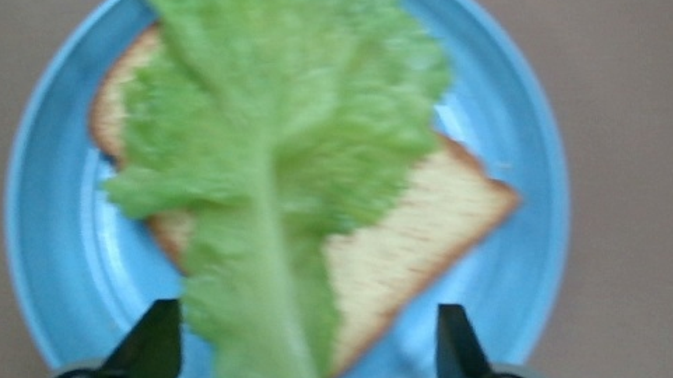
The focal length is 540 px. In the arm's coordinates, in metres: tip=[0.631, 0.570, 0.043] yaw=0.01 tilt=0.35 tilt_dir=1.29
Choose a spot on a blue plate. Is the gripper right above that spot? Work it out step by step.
Blue plate: at (87, 268)
Going straight down, the gripper lands at: (312, 324)
Gap right in the picture ≈ -0.077 m
Gap up in the picture ≈ 0.017 m
Picture right, in the arm's axes = (cos(yaw), sin(yaw)) = (cos(0.01), sin(0.01)) = (1.000, 0.010)
Picture up, in the arm's axes = (-sin(yaw), cos(yaw)) = (-0.010, 1.000)
Move = gap right × picture right + gap up × picture up = -0.077 × (1.000, 0.010) + 0.017 × (-0.010, 1.000) = (-0.077, 0.016) m
New position = tip + move = (0.631, 0.570) + (-0.077, 0.016) = (0.554, 0.586) m
Length of the move = √((-0.077)² + 0.016²) = 0.079 m
Lined up (within 0.02 m)? 0.079 ≥ 0.02, so no
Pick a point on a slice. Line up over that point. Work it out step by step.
Slice: at (451, 205)
Going straight down, the gripper lands at: (312, 324)
Gap right in the picture ≈ 0.053 m
Gap up in the picture ≈ 0.037 m
Picture right, in the arm's axes = (cos(yaw), sin(yaw)) = (cos(0.01), sin(0.01)) = (1.000, 0.010)
Picture up, in the arm's axes = (-sin(yaw), cos(yaw)) = (-0.010, 1.000)
Move = gap right × picture right + gap up × picture up = 0.053 × (1.000, 0.010) + 0.037 × (-0.010, 1.000) = (0.053, 0.038) m
New position = tip + move = (0.631, 0.570) + (0.053, 0.038) = (0.684, 0.608) m
Length of the move = √(0.053² + 0.038²) = 0.065 m
Lined up before the move (within 0.02 m)? 0.065 ≥ 0.02, so no
